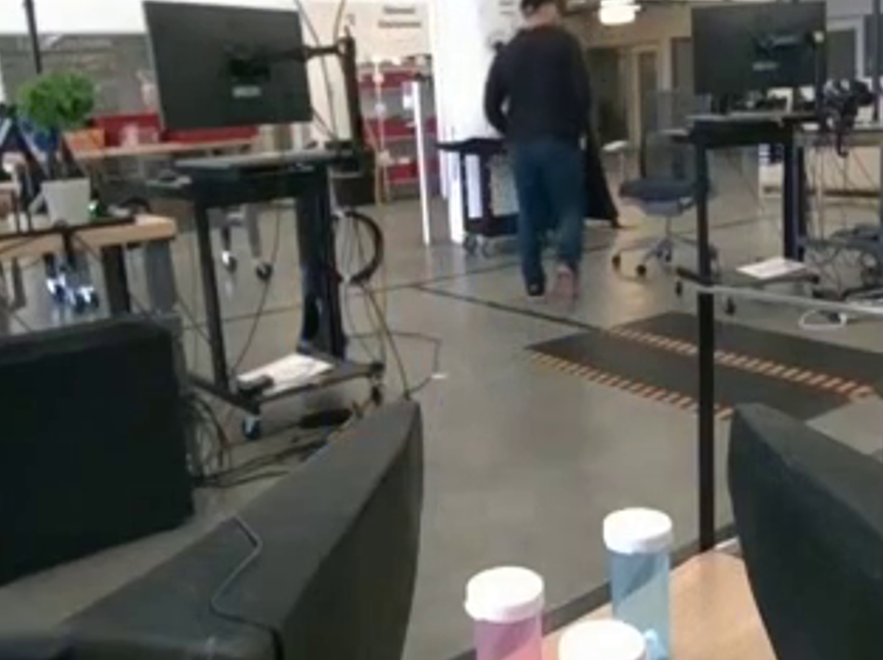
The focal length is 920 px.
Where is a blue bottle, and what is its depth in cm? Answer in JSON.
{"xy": [636, 528], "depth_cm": 35.2}
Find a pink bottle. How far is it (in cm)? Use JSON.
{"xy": [605, 644], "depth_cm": 28.6}
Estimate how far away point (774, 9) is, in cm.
330.2
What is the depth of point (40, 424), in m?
2.175
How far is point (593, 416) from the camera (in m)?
2.781
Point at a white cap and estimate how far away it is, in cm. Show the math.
Location: (503, 596)
Edge pixels: (466, 595), (543, 595)
Apparent size = 543 - 466 = 77 px
Real size ≈ 2.7 cm
Distance = focal length · real size / apparent size = 920 · 2.7 / 77 = 32.3 cm
